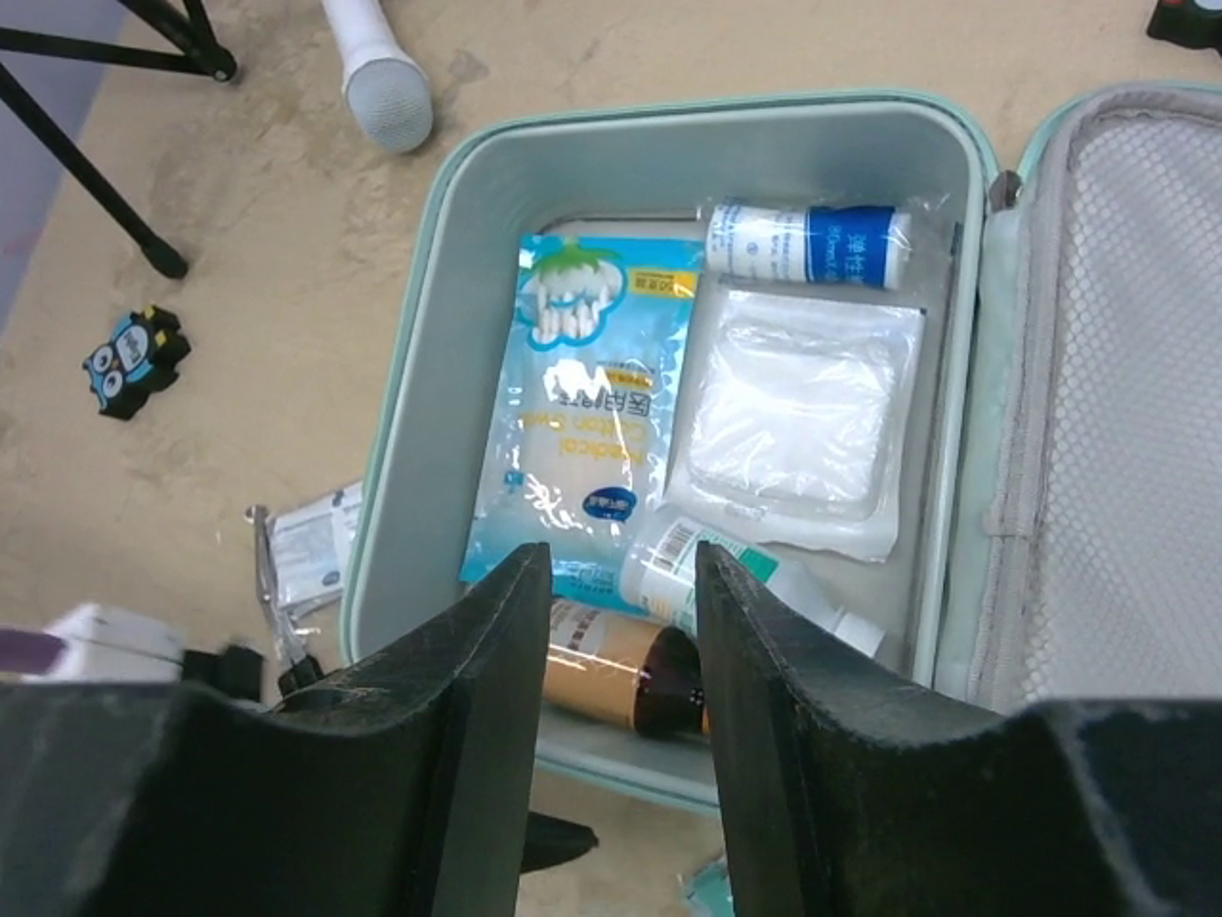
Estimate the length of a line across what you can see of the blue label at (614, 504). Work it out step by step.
Physical size ≈ 2.4 cm
Opposite edges: (583, 504), (634, 504)
Apparent size = 634 − 583 = 51 px
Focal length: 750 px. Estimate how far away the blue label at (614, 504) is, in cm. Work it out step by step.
Depth = focal length × physical size ÷ apparent size = 750 × 2.4 ÷ 51 = 35.3 cm
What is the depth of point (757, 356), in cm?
32.0
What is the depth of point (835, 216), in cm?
30.8
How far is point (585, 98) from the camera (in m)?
0.412
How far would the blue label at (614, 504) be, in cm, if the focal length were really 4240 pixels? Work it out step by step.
Depth = focal length × physical size ÷ apparent size = 4240 × 2.4 ÷ 51 = 199.5 cm
